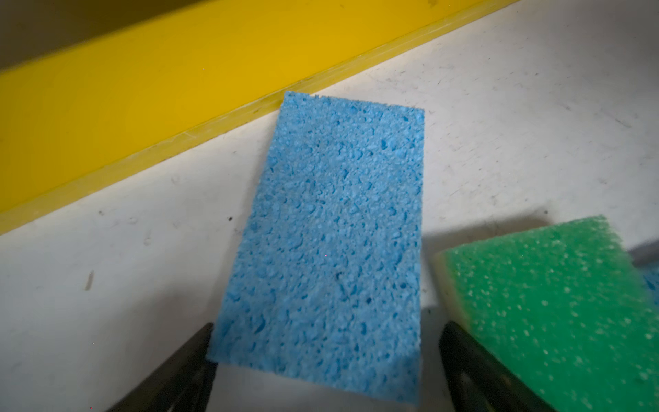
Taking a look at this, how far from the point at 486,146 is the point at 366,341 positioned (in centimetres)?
11.7

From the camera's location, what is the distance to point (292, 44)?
0.470ft

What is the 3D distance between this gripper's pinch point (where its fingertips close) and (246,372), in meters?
0.036

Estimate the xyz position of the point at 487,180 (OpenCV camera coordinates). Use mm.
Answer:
(85, -10, 123)

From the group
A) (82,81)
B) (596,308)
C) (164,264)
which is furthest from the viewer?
(82,81)

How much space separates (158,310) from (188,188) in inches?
2.19

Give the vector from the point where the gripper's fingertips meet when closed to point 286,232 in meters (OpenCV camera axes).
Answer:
(-0.017, -0.038, 0.005)

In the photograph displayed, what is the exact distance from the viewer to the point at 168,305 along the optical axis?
0.104 m

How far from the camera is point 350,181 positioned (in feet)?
0.351

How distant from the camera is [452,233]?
0.374 ft

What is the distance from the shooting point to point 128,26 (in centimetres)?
14.8

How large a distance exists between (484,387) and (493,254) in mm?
43

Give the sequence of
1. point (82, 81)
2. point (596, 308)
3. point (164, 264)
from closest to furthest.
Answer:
point (596, 308)
point (164, 264)
point (82, 81)

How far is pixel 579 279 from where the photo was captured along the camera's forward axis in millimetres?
86

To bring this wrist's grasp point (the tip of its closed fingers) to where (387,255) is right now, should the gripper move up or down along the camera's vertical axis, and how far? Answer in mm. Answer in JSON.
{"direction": "up", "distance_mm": 30}

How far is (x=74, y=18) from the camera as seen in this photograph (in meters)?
0.150

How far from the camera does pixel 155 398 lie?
61 mm

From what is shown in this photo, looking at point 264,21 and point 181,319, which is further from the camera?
point 264,21

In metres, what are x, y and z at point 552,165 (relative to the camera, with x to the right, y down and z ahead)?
(0.122, -0.018, 0.126)

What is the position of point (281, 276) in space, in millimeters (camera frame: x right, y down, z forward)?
(-19, 28, 92)

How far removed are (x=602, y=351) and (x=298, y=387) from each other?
10.8 cm

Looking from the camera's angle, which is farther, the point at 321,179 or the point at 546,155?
the point at 546,155

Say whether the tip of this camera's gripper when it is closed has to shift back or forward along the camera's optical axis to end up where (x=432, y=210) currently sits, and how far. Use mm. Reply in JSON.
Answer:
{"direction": "forward", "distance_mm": 24}

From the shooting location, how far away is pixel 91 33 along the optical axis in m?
0.146

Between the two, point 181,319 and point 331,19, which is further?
point 331,19

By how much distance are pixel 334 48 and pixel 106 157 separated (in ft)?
0.449

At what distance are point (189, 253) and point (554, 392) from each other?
0.487 feet
